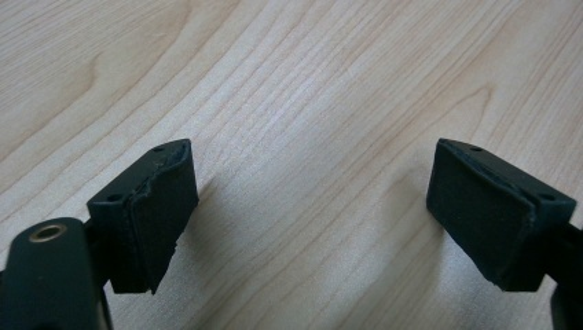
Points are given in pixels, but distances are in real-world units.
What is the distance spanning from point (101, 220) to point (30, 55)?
11.4 centimetres

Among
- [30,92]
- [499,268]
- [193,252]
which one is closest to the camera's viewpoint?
[499,268]

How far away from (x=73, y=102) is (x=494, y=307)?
16.5cm

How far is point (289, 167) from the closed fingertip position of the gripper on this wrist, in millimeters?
12

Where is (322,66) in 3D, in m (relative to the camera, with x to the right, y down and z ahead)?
(0.013, -0.041, 0.125)

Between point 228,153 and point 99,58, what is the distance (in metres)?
0.07

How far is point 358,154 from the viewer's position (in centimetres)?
10.9

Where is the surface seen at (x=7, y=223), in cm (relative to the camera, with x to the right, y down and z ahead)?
(-9.4, 1.9, 9.8)

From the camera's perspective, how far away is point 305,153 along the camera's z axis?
0.11m

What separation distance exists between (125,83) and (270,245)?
89mm

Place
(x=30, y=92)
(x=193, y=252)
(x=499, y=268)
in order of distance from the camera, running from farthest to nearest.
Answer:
(x=30, y=92)
(x=193, y=252)
(x=499, y=268)

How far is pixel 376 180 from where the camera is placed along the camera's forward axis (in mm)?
105

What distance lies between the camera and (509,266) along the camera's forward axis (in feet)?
0.19

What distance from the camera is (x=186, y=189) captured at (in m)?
0.09

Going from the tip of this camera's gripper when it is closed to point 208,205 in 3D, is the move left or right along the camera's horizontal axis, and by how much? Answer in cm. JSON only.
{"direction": "left", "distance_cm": 3.8}

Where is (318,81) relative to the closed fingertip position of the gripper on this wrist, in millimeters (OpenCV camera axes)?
(1, -36, 11)

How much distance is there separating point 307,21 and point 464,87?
74 millimetres

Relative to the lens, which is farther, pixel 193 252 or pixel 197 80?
pixel 197 80

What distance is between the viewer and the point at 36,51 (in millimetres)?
128

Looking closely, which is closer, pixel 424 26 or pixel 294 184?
pixel 294 184

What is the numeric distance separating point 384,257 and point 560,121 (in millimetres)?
90

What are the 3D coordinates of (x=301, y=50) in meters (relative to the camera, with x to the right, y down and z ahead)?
(0.004, -0.050, 0.129)

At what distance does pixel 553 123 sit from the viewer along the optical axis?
114 millimetres

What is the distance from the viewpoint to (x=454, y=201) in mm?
74

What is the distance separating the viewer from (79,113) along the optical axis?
0.380ft

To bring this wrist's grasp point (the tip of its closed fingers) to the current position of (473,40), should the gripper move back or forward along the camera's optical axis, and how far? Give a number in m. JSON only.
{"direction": "forward", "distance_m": 0.020}
